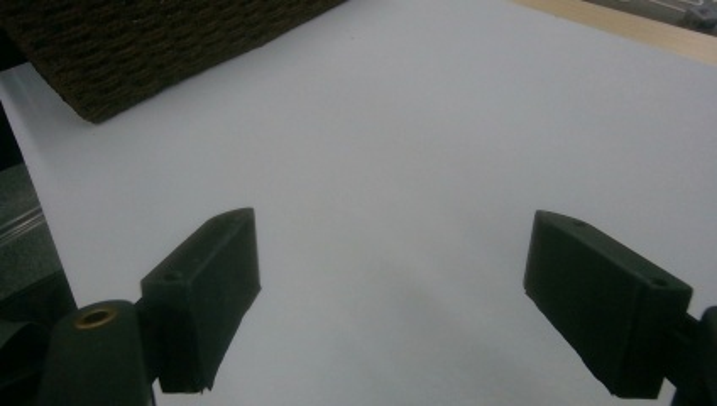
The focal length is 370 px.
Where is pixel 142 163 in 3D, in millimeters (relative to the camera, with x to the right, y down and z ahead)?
(-179, -33, 305)

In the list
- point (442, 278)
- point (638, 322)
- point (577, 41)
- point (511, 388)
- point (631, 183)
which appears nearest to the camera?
point (638, 322)

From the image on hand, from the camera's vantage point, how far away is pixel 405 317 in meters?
0.20

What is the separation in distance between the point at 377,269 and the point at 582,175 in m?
0.16

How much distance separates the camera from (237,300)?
0.275 feet

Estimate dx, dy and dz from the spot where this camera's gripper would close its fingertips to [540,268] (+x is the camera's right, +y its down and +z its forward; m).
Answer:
(0.037, 0.010, -0.020)

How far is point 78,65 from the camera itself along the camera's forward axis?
30.9 cm

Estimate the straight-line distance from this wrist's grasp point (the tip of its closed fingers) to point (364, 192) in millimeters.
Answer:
152

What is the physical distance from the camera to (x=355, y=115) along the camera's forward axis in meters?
0.32

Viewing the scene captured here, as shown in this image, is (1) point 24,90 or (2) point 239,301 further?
(1) point 24,90

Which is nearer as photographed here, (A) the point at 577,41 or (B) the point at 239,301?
(B) the point at 239,301

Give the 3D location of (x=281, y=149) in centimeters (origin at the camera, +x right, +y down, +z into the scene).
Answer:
(-6.2, -4.3, 30.0)

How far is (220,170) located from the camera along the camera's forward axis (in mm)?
292

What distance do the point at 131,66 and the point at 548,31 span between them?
16.14 inches

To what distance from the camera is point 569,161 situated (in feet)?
0.87

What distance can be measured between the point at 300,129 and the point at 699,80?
0.34 metres

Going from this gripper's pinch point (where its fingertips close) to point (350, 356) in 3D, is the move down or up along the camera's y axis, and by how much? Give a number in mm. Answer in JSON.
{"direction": "down", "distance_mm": 74}

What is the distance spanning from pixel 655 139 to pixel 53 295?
1.826 ft

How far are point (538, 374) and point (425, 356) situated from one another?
0.181 feet

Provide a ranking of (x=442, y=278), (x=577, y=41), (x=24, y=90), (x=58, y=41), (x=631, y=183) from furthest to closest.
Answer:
(x=24, y=90), (x=577, y=41), (x=58, y=41), (x=631, y=183), (x=442, y=278)

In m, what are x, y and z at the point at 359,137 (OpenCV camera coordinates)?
(0.001, -0.053, 0.300)

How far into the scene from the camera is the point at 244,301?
87 millimetres

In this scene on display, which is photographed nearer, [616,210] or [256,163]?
[616,210]

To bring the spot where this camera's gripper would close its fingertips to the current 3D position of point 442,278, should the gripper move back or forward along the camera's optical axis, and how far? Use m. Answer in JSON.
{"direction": "forward", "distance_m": 0.105}

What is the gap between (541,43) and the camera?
36.2cm

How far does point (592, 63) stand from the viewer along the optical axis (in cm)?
33.5
